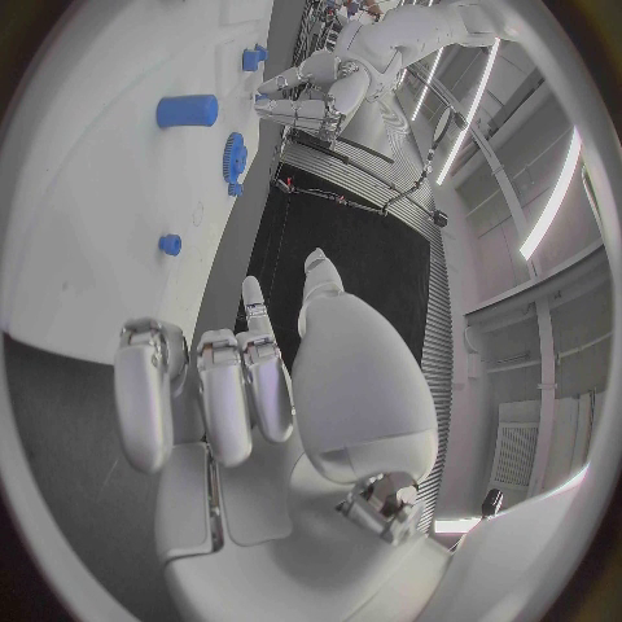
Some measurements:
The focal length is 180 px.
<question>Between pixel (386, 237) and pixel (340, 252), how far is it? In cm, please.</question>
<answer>Around 41.1 cm</answer>
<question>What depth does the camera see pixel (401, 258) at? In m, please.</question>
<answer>Around 1.199 m</answer>
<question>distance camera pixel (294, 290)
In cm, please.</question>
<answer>Around 108.7 cm</answer>
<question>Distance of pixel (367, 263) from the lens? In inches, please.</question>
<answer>Around 44.5 in</answer>
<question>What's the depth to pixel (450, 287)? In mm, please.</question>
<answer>Around 1493 mm</answer>
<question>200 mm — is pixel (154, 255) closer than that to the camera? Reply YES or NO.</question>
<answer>YES</answer>
